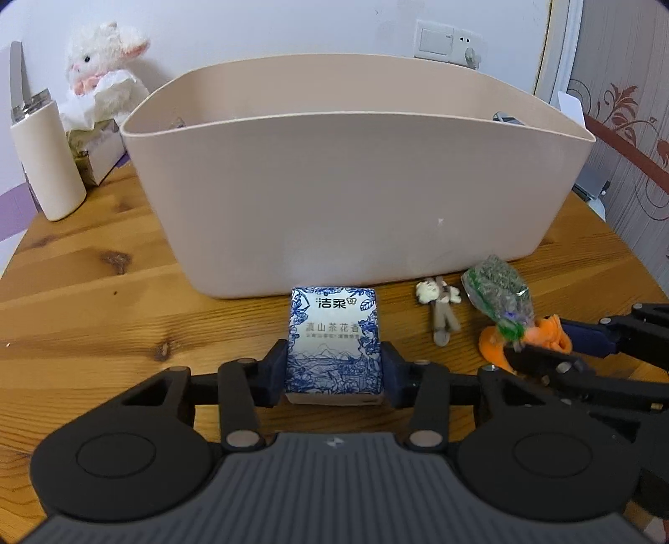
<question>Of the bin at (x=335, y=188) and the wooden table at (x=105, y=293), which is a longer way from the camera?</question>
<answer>wooden table</answer>
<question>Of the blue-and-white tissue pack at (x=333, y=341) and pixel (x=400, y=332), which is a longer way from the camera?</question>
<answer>pixel (x=400, y=332)</answer>
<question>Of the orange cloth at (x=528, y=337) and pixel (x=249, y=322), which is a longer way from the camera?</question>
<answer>pixel (x=249, y=322)</answer>
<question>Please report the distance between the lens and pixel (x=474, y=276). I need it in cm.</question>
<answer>16.9</answer>
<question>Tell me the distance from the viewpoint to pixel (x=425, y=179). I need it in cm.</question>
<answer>13.5</answer>
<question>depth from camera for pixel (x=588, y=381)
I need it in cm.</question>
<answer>9.5</answer>
